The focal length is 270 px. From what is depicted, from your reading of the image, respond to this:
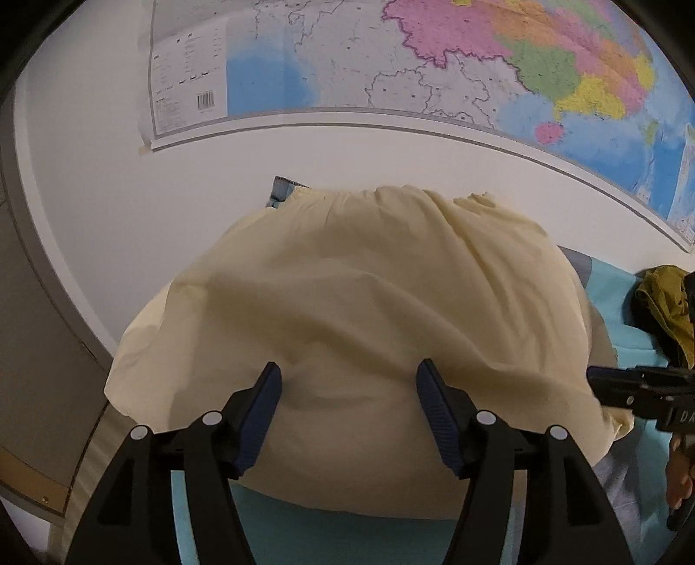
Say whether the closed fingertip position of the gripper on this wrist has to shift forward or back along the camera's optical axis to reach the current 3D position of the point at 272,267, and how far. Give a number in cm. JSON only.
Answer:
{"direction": "forward", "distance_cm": 2.9}

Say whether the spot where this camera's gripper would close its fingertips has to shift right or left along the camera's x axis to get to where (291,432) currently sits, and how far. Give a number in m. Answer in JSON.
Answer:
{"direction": "left", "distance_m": 0.023}

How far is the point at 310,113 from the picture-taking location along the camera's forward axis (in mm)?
227

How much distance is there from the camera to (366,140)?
0.24 meters

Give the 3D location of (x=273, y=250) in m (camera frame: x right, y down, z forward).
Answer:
(-0.050, -0.031, 0.174)

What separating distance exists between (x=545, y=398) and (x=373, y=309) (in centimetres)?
9.5

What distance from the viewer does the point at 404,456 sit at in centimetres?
9.0

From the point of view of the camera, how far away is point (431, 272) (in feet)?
0.47

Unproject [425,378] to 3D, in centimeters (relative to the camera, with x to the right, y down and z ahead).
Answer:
(3.1, 3.2, 10.1)

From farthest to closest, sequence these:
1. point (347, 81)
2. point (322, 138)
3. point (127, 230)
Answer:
point (127, 230), point (322, 138), point (347, 81)

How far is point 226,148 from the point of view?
0.863ft

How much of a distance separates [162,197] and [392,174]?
33.6cm

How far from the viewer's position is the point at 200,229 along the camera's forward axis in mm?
347

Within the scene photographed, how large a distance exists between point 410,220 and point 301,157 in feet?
0.54

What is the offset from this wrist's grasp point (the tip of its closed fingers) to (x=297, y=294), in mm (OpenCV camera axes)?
(-25, -36, 6)

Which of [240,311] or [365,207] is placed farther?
[365,207]

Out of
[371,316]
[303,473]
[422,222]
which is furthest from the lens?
[422,222]

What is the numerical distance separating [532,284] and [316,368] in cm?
12.7

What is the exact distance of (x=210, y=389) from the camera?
117 millimetres

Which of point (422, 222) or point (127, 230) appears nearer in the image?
point (422, 222)

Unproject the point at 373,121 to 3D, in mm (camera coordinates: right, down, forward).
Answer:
(25, -174, 224)

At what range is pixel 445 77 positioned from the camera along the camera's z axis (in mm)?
177

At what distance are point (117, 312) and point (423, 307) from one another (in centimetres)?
88.1

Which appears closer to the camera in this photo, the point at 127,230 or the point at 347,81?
the point at 347,81

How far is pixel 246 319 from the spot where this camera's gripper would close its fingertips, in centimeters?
6.0

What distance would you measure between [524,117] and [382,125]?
15.1 cm

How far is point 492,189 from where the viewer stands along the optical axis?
0.24 m
